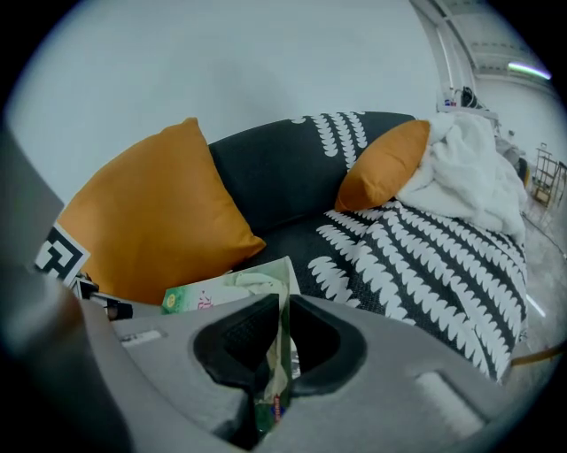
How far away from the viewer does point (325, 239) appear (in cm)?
27.9

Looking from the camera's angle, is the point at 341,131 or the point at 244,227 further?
the point at 341,131

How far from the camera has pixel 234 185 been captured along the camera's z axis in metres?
0.321

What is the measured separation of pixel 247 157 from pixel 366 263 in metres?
0.346

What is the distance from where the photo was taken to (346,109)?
0.373m

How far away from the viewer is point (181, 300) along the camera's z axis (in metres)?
0.144

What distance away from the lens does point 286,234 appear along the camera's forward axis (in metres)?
0.345

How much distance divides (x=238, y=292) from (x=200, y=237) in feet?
0.455

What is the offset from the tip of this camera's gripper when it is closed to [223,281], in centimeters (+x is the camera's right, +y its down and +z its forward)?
(-6.6, 1.0, 3.9)

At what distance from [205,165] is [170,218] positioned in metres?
0.125

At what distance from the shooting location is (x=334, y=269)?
0.651 ft

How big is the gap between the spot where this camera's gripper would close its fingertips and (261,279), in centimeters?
3.5

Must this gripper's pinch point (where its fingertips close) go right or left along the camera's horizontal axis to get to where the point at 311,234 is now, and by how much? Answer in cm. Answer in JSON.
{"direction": "right", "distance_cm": 6.9}

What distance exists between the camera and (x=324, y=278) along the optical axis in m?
0.189

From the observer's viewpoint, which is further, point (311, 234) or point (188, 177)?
point (311, 234)

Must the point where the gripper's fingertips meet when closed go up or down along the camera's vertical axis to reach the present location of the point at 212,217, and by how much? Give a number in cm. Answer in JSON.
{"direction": "up", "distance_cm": 7.4}

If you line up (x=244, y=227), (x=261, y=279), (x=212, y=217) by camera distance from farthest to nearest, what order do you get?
(x=244, y=227) > (x=212, y=217) > (x=261, y=279)

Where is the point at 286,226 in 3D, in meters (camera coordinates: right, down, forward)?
(0.003, -0.004, 0.380)

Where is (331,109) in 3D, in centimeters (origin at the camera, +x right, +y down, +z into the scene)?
(16.2, -42.0, 36.5)

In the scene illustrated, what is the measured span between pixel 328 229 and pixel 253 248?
177mm

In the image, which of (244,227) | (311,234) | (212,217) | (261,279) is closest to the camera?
(261,279)

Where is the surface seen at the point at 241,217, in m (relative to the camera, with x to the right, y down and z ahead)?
(-0.097, -0.025, 0.288)

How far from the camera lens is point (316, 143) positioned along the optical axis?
1.109 ft

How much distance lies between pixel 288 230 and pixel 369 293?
0.252 meters

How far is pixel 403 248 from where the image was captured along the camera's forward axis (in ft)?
0.614

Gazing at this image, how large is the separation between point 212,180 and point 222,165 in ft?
0.304

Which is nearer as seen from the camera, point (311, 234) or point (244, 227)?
point (244, 227)
